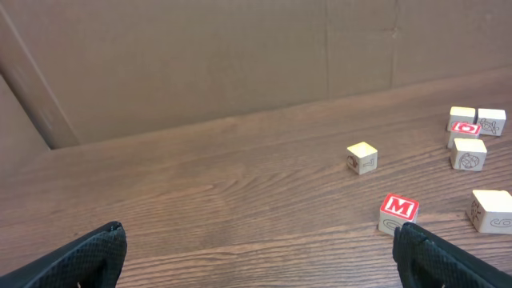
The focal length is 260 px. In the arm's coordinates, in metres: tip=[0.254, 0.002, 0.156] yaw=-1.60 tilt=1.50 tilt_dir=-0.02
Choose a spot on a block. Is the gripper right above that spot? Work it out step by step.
Block: at (490, 207)
Where the gripper would land: below the image
Error right in the image ~ 0.204 m
Error up in the image ~ 0.117 m
Image right, in the arm's axes = (cos(yaw), sin(yaw)) = (cos(-1.60), sin(-1.60)) = (-0.029, -1.000)
Image up, in the arm's axes = (-sin(yaw), cos(yaw)) = (1.000, -0.029)
Move = error right * image right + error up * image up = 0.204 * (-0.029, -1.000) + 0.117 * (1.000, -0.029) = (0.111, -0.207) m
New position = tip + move = (0.254, 0.002) + (0.111, -0.207) = (0.365, -0.205) m
Distance to move = sqrt(0.111**2 + (-0.207)**2) = 0.235 m
Lined up (within 0.02 m)? 0.235 >= 0.02, so no
